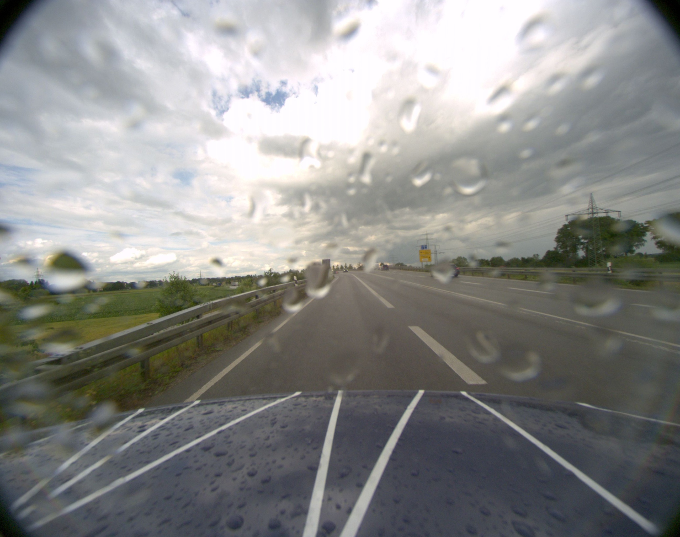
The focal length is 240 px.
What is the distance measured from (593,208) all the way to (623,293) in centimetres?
8802

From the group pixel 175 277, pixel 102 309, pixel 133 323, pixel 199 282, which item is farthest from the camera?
pixel 102 309

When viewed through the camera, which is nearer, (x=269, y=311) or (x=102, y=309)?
(x=269, y=311)

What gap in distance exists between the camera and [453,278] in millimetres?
23234

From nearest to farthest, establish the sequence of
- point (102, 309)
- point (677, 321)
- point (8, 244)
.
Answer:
point (677, 321) < point (8, 244) < point (102, 309)

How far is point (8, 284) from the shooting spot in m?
8.43

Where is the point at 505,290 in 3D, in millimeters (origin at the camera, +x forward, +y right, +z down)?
(13202, 9072, 1090)

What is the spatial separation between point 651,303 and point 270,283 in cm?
3642

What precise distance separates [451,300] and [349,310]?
5095 millimetres

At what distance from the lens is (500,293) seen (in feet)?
41.1

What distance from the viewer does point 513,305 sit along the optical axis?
8.99m

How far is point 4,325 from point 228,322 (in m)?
59.6

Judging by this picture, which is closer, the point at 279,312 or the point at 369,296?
the point at 279,312

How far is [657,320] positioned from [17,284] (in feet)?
65.8

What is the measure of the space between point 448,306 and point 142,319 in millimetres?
39603

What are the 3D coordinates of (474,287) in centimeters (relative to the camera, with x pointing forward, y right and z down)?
(1558, 872, 109)

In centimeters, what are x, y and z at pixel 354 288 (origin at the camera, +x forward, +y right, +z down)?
(2001, 112, 141)

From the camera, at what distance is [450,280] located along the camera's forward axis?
2225 centimetres

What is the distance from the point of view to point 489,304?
31.2 ft

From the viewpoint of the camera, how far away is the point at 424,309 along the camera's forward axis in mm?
8931

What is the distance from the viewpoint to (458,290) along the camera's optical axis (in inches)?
579

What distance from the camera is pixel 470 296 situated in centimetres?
1183

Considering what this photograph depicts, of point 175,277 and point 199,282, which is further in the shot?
point 199,282
